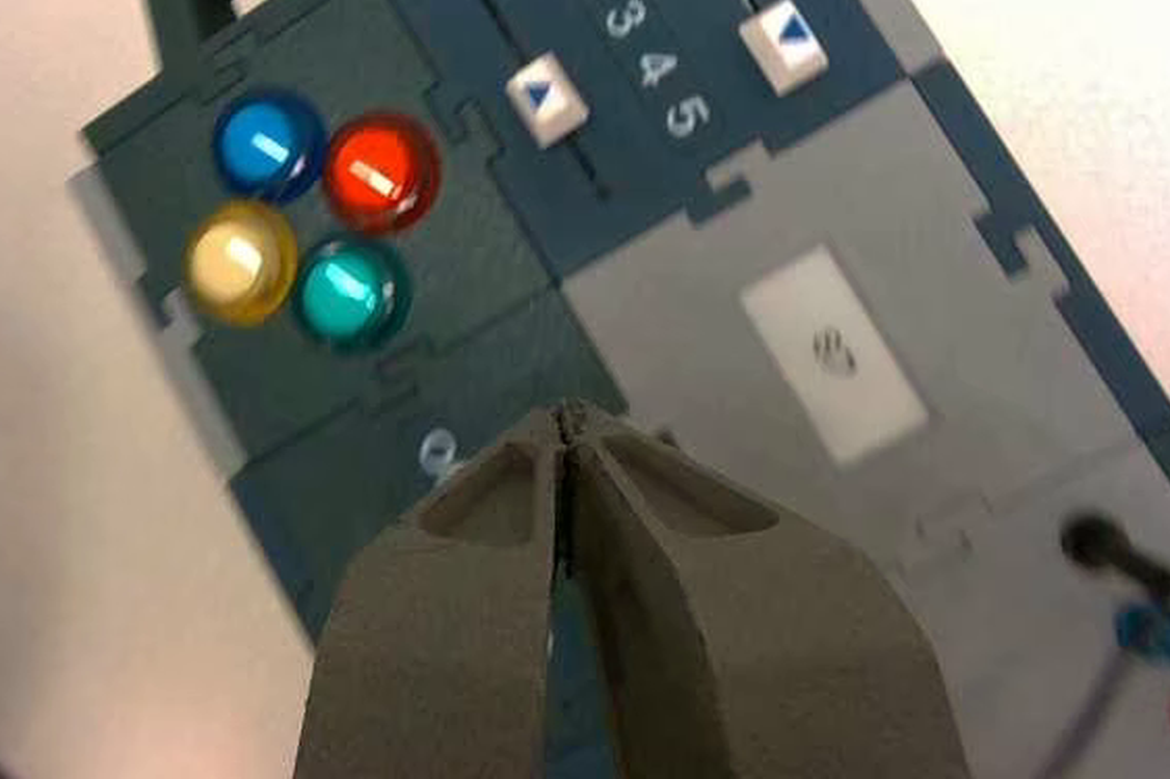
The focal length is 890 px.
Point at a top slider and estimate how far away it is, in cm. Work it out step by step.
Pixel: (784, 44)
Edge pixels: (761, 10), (806, 82)
Apparent size = √((806 - 761)² + (82 - 10)²) = 85 px
Actual size ≈ 2.0 cm
Depth = focal length · actual size / apparent size = 890 · 2.0 / 85 = 20.9 cm
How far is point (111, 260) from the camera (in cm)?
25.5
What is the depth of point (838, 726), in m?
0.070
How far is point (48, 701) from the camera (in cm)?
35.7
